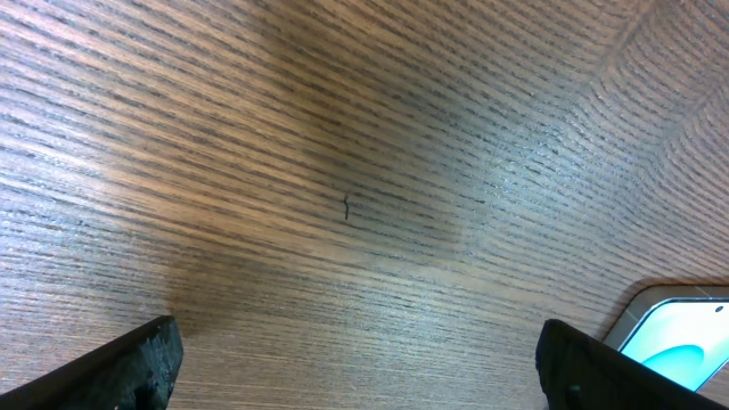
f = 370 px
(1) What's the z-distance of the spot at (41, 92) from the camera? Answer in millimeters.
Solution: 66 mm
(2) What depth would a depth sensor at the camera report for the spot at (580, 199)? Answer in millimeters.
Solution: 109 mm
(3) Quick check: how far is the spot at (388, 294) from the spot at (580, 199)? Answer in millimeters.
Solution: 63 mm
(4) Compare the depth of the spot at (388, 294) and the spot at (194, 70). Which is farther?
Solution: the spot at (388, 294)
(5) distance camera the spot at (573, 273)
Answer in millimeters.
Solution: 126 mm
(6) Checking: how far is the spot at (197, 126) from my camera right now? Answer in millimeters.
Solution: 75 mm
(7) So how far away from us is the spot at (539, 221) in this picture? Answer in millimeters.
Solution: 110 mm
